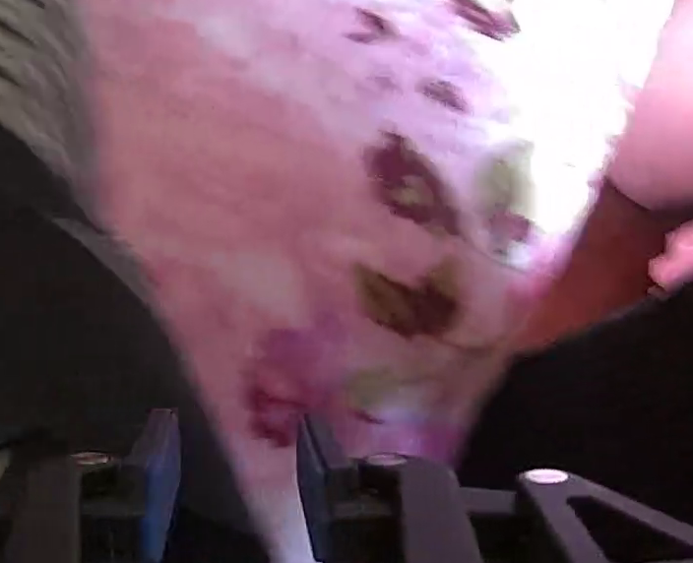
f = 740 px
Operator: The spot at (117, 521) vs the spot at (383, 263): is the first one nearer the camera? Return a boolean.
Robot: true
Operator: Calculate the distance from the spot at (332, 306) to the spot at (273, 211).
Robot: 0.047 metres
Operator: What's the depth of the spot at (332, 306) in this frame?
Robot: 0.306 metres
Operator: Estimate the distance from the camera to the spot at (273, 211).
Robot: 0.306 metres
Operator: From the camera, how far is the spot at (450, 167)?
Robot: 0.360 metres
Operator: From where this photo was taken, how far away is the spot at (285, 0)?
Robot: 0.347 metres
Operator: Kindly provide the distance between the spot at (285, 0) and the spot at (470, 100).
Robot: 0.112 metres
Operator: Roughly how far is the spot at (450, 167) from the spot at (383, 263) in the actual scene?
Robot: 0.070 metres
